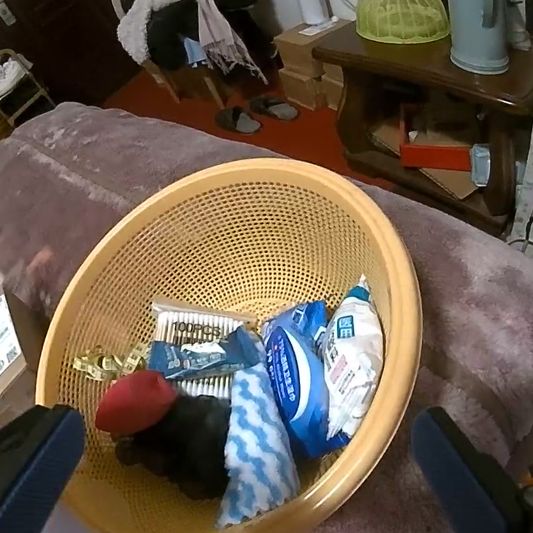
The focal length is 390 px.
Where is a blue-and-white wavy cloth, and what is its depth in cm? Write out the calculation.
Location: (255, 442)
Endpoints: (224, 443), (292, 451)
Size in pixels = √((292 - 224)² + (451 - 443)²) = 68 px
Physical size ≈ 4.2 cm
Distance from the camera = focal length × physical size / size in pixels = 390 × 4.2 / 68 = 24.1 cm
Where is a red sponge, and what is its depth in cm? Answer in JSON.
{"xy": [135, 401], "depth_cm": 25.2}
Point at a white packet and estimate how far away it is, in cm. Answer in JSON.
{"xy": [354, 358], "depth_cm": 18.7}
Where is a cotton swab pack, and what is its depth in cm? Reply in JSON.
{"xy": [191, 328], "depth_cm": 30.5}
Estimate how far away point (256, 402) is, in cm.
24.5
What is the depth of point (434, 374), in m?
0.269
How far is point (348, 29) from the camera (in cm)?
80.8
